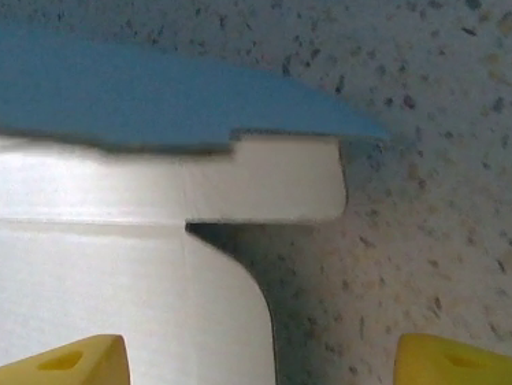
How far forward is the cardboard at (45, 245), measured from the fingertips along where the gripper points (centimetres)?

10.0 cm.

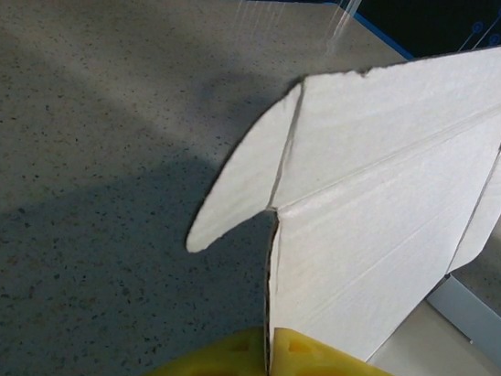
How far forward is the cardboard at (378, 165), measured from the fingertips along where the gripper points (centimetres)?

2.7 cm.

